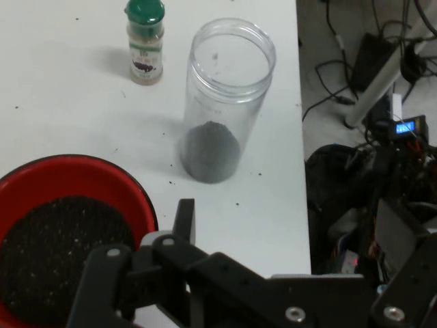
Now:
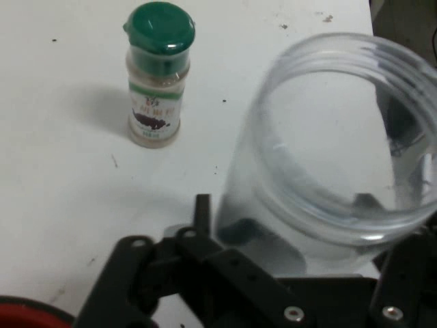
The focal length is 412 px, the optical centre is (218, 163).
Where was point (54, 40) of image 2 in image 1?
[77, 19]
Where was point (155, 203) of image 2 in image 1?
[150, 118]
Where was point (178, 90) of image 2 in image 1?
[158, 46]
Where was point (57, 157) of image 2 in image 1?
[88, 93]
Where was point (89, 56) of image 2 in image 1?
[101, 28]
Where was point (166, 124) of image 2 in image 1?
[153, 68]
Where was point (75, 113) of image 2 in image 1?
[96, 66]
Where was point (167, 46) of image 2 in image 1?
[149, 20]
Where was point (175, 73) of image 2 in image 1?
[155, 35]
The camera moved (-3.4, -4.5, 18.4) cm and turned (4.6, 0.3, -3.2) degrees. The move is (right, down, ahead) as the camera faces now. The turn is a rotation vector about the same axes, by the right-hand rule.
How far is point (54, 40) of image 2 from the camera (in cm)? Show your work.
Same point in image 1: (77, 19)
Lens distortion: small
With the camera's turn undone = (77, 19) rotated by (-4.6, -0.3, 3.2) degrees = (85, 48)
Parallax in x = 85 - 54 = 31 px
Pixels from centre = 85 - 218 = -133 px
Depth = (focal length · move right - pixels from centre · move ahead) / parallax = (412 · (-3.4) - (-133) · 18.4) / 31 = (-1400.8 - (-2447.2)) / 31 = 1046.4 / 31 = 33.8 cm
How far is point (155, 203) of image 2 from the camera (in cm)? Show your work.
Same point in image 1: (150, 118)
Lens distortion: small
With the camera's turn undone = (150, 118) rotated by (-4.6, -0.3, 3.2) degrees = (150, 147)
Parallax in y = 147 - 203 = -56 px
Pixels from centre = 147 - 163 = -16 px
Depth = (focal length · move down - pixels from centre · move ahead) / parallax = (412 · (-4.5) - (-16) · 18.4) / (-56) = (-1854 - (-294.4)) / (-56) = -1559.6 / (-56) = 27.8 cm
